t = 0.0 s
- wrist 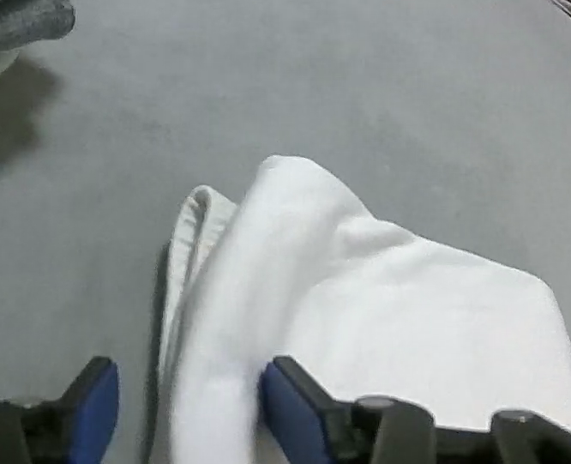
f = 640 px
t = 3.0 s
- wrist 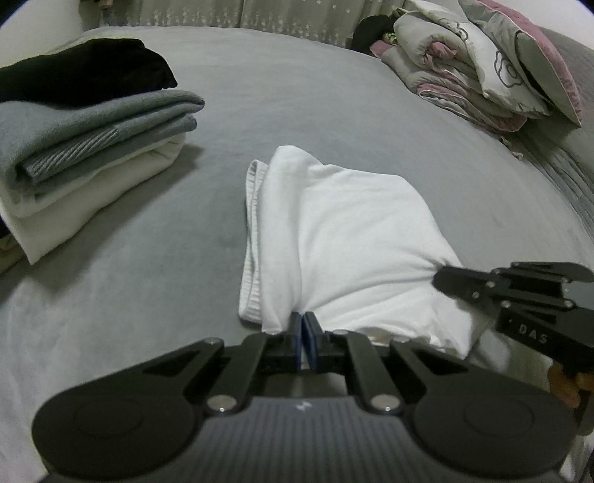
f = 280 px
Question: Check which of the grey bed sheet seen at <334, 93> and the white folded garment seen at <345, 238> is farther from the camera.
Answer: The grey bed sheet sits farther back.

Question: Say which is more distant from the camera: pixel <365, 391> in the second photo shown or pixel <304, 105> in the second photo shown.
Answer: pixel <304, 105> in the second photo shown

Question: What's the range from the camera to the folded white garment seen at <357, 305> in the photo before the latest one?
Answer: The camera is 20.1 cm from the folded white garment seen at <357, 305> in the photo before the latest one.

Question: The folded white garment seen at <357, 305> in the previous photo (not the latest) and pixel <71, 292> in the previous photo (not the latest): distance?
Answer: Around 8.8 cm.

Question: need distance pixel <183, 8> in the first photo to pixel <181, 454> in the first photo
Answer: Roughly 21.3 cm in a straight line.

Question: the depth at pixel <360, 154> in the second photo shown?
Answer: That's 32.8 cm.

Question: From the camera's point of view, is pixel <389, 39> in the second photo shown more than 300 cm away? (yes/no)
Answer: no

